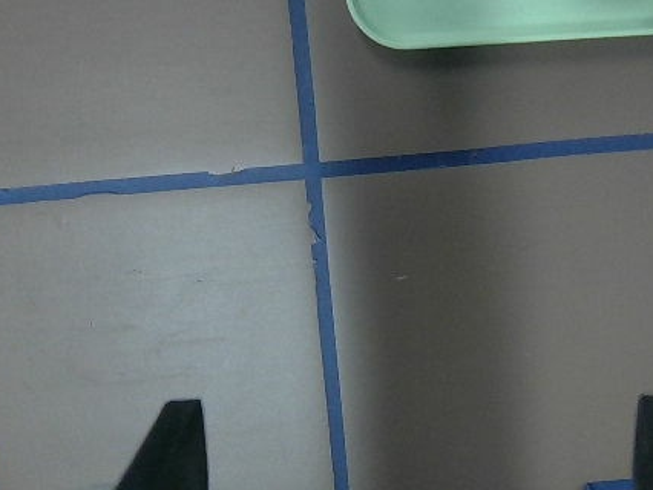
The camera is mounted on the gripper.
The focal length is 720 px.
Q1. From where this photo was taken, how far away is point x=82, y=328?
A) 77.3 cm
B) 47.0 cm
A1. B

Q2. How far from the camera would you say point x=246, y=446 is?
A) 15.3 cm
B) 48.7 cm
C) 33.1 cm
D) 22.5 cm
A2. B

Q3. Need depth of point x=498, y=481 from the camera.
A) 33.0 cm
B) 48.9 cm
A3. B

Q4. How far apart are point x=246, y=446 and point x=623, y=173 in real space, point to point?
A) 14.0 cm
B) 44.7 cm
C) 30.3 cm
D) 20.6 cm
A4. C

